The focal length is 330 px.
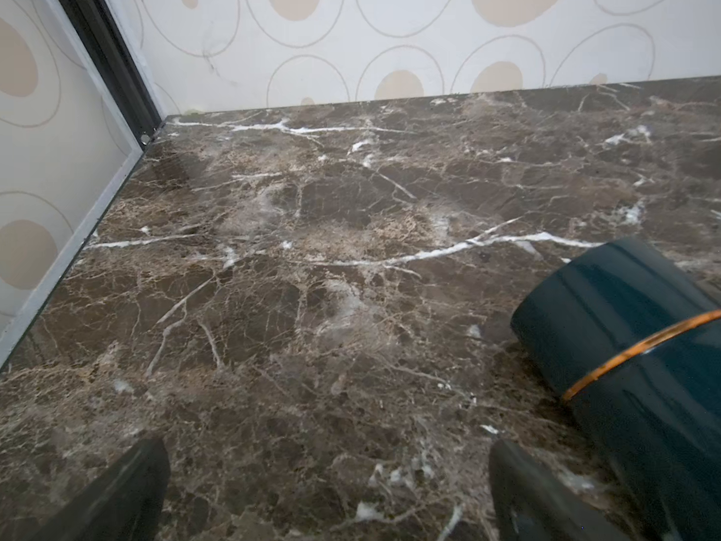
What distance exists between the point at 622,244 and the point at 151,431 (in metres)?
0.245

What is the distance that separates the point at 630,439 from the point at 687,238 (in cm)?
17.5

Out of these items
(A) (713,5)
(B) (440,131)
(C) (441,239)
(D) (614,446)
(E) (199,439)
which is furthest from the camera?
(A) (713,5)

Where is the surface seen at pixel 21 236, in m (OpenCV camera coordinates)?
(-0.299, -0.028, 0.261)

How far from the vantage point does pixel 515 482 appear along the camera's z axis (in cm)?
8.4

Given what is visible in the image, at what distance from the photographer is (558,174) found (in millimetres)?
283

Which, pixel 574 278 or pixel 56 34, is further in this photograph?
pixel 56 34

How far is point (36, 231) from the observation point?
0.896ft

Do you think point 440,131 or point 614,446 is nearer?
point 614,446

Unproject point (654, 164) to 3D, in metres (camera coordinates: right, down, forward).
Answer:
(0.229, -0.078, 0.287)

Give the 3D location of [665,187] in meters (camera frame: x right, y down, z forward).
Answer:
(0.223, -0.057, 0.270)

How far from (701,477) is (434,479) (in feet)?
0.291

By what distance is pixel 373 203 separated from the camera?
0.270 m

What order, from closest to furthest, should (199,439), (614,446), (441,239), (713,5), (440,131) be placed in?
(614,446) → (199,439) → (441,239) → (440,131) → (713,5)

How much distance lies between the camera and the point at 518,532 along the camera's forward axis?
3.32 inches

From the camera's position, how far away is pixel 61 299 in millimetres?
218

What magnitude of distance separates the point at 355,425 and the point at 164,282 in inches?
6.42

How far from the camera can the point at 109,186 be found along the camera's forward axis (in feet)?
1.163

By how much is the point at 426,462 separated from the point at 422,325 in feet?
0.226

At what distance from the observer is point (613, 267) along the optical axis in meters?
0.154

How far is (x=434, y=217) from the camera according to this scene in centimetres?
25.7

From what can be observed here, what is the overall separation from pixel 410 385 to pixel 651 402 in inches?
3.68

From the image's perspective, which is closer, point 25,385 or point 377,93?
point 25,385
